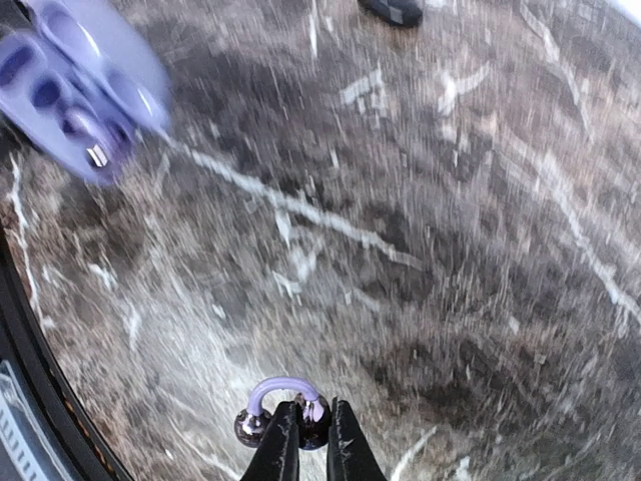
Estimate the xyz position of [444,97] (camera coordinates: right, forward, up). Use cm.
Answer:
(9.8, 22.6, 10.6)

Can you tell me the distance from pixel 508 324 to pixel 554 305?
0.037m

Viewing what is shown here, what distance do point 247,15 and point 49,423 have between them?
0.400 m

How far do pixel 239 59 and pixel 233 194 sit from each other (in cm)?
12.8

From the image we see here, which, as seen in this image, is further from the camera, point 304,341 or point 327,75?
point 327,75

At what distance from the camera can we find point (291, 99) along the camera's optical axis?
0.785 feet

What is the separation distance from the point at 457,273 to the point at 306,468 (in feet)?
0.528

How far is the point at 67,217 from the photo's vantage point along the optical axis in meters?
0.240

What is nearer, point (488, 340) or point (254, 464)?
point (254, 464)

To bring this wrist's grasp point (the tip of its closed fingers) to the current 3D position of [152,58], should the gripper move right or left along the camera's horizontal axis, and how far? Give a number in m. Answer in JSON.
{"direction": "left", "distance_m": 0.050}

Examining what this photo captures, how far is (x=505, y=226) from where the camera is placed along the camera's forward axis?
7.71 inches

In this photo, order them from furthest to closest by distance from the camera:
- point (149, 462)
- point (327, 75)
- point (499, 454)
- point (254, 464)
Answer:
point (327, 75) → point (149, 462) → point (499, 454) → point (254, 464)

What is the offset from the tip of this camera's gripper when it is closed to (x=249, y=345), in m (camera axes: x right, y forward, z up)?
(-0.037, 0.103, -0.010)

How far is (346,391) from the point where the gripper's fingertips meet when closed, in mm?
97

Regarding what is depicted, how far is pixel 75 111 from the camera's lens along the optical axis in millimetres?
85

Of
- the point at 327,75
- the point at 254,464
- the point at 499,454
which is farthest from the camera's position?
the point at 327,75

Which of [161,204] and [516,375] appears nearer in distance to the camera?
[516,375]

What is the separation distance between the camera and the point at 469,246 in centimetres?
19.6

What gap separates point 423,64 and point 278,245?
179 millimetres

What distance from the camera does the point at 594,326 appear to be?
170 millimetres

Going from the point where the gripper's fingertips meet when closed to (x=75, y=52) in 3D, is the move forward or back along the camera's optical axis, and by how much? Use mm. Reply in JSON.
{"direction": "back", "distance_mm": 17}

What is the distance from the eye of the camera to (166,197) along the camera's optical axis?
0.230 m

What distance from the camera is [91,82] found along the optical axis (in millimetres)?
86

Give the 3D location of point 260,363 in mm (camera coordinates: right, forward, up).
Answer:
(-29, 193, -72)

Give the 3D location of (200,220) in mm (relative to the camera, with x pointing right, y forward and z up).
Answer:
(-74, 222, 14)

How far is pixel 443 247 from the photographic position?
0.198 metres

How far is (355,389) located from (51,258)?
0.258 m
